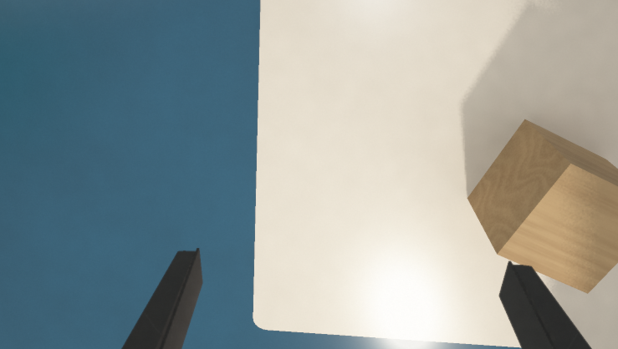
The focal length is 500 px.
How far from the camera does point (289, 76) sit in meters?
0.257

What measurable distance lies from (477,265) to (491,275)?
0.040 feet

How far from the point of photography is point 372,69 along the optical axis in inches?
10.04

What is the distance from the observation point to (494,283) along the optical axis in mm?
316

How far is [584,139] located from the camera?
0.888 ft

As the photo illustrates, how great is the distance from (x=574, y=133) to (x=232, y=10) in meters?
0.191

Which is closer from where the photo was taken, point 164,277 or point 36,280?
point 164,277

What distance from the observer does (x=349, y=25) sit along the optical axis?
245 mm

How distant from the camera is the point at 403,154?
27.6cm

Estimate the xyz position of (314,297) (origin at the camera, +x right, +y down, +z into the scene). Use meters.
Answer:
(0.003, 0.081, 0.324)

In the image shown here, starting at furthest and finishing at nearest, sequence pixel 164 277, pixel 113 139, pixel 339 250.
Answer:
1. pixel 339 250
2. pixel 113 139
3. pixel 164 277

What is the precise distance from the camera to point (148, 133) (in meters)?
0.274

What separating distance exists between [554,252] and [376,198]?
0.315 ft

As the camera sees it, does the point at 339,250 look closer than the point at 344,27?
No

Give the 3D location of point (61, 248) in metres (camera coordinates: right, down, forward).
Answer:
(-0.156, 0.047, 0.311)

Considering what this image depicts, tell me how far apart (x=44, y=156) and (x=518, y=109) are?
26.3 cm

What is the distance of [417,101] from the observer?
262 mm
